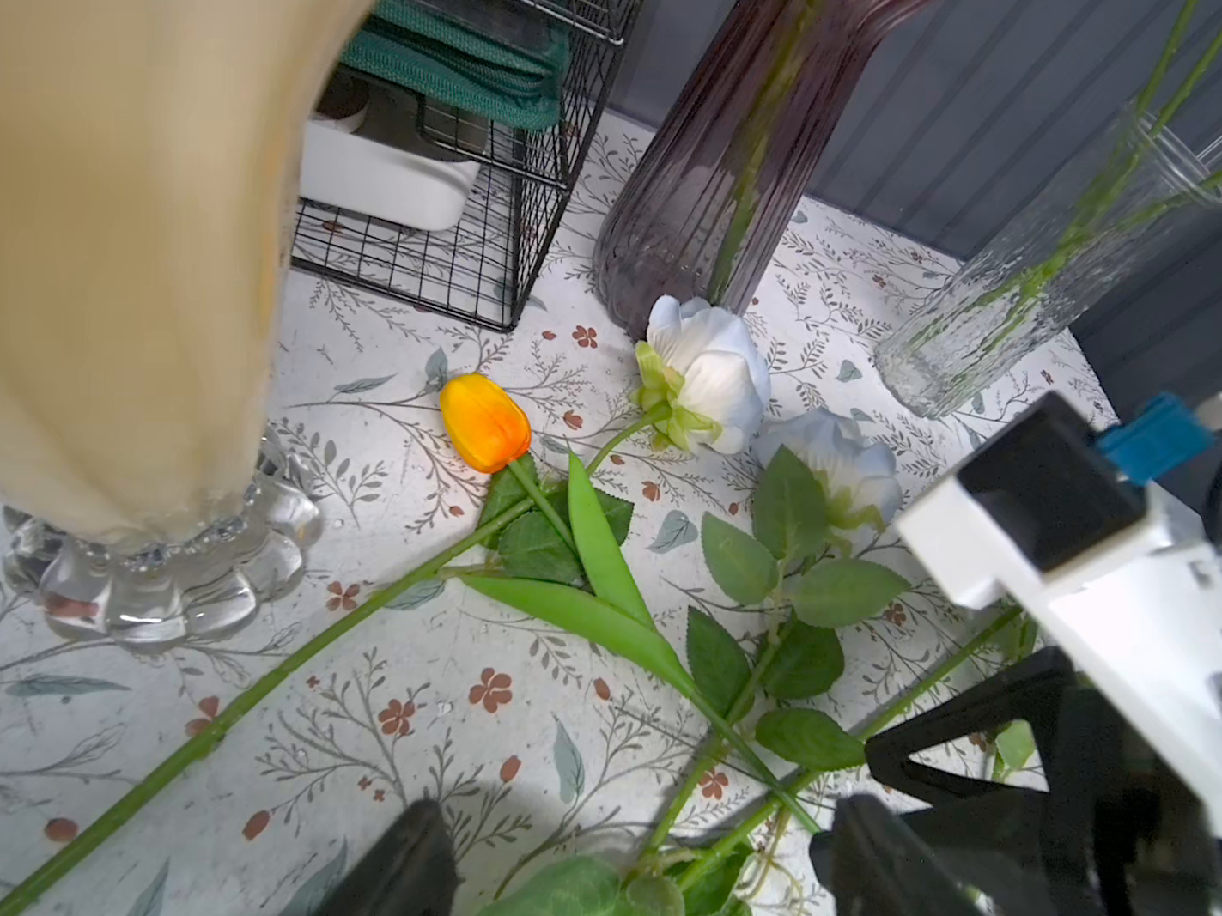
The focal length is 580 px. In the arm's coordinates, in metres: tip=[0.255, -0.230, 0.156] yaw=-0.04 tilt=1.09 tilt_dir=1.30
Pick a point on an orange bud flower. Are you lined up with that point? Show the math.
Orange bud flower: pixel (485, 421)
Spot straight below the gripper: (472, 864)
Error right in the image: about -0.024 m (as if seen from straight overhead; perspective puts the point's pixel right of the landing spot)
Error up in the image: about 0.156 m
Image right, in the arm's axes = (cos(yaw), sin(yaw)) = (cos(-0.04), sin(-0.04)) = (0.999, -0.040)
Image up, in the arm's axes = (-sin(yaw), cos(yaw)) = (0.040, 0.999)
Move = error right * image right + error up * image up = -0.024 * (0.999, -0.040) + 0.156 * (0.040, 0.999) = (-0.018, 0.157) m
Target = tip + move = (0.255, -0.230) + (-0.018, 0.157) = (0.237, -0.073) m
Length of the move = sqrt((-0.018)^2 + 0.157^2) = 0.158 m
Lined up (within 0.02 m)? 0.158 >= 0.02, so no
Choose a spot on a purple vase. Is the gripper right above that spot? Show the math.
Purple vase: pixel (714, 189)
Spot straight below the gripper: (472, 864)
Error right in the image: about 0.062 m
Error up in the image: about 0.278 m
Image right, in the arm's axes = (cos(yaw), sin(yaw)) = (cos(-0.04), sin(-0.04)) = (0.999, -0.040)
Image up, in the arm's axes = (-sin(yaw), cos(yaw)) = (0.040, 0.999)
Move = error right * image right + error up * image up = 0.062 * (0.999, -0.040) + 0.278 * (0.040, 0.999) = (0.073, 0.275) m
Target = tip + move = (0.255, -0.230) + (0.073, 0.275) = (0.328, 0.045) m
Length of the move = sqrt(0.073^2 + 0.275^2) = 0.285 m
Lined up (within 0.02 m)? 0.285 >= 0.02, so no
